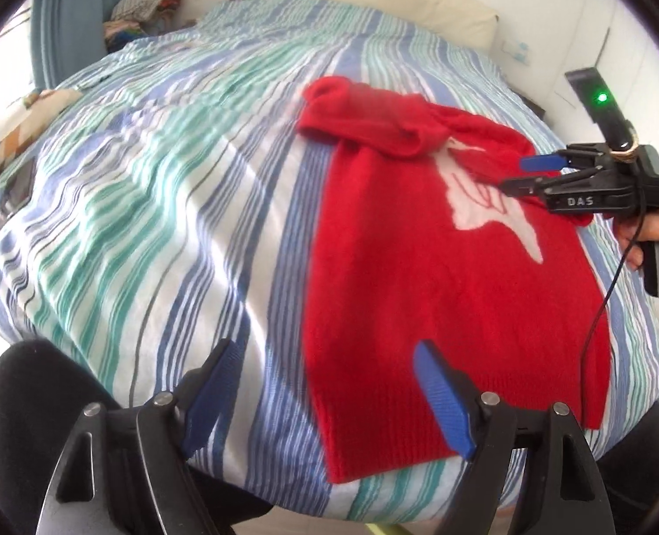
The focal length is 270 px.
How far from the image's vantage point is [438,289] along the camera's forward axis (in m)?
0.17

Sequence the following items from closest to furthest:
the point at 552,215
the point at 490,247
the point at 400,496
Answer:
the point at 400,496, the point at 490,247, the point at 552,215

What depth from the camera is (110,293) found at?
12.1 centimetres

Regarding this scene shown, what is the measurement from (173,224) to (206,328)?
8.5 centimetres

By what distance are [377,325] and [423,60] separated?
1133 mm

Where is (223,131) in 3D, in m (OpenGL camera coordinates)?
(-0.108, 0.141, -0.241)

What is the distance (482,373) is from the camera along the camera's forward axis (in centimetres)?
14.0

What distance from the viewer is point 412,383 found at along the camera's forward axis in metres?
0.13

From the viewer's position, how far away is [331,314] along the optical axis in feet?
0.49

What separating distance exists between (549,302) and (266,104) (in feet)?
1.23

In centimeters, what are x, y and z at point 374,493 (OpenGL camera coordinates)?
(2.5, -12.1, -10.7)

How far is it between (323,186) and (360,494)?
8.54 inches

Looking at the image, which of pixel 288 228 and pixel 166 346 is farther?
pixel 288 228

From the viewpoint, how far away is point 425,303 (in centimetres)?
16.2

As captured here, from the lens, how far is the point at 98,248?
13.4cm

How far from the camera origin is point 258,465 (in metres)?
0.11

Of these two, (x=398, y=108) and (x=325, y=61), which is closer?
(x=398, y=108)

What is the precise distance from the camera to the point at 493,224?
0.717 feet

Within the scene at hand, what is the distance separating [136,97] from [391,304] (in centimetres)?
48.7

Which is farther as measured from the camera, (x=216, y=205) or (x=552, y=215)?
(x=552, y=215)

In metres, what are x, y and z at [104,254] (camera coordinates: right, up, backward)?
(-0.147, 0.009, -0.133)

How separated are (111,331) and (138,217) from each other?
9.4cm

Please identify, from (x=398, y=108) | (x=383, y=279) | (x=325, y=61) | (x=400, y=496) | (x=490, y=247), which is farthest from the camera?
(x=325, y=61)
